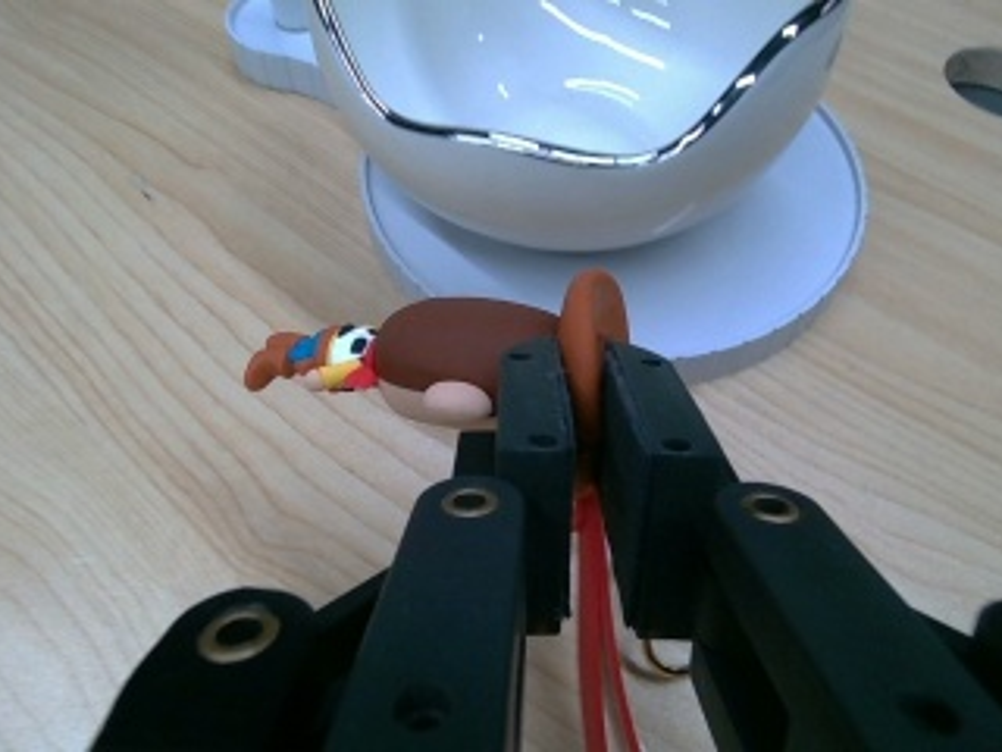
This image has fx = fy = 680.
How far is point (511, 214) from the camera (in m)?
0.164
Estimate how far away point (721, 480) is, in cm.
7.6
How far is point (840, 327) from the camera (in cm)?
21.1
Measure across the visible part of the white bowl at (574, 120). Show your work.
Actual size: about 10.7 cm
Edge pixels: (352, 125), (800, 125)
Size in pixels = 800 - 352 = 448 px
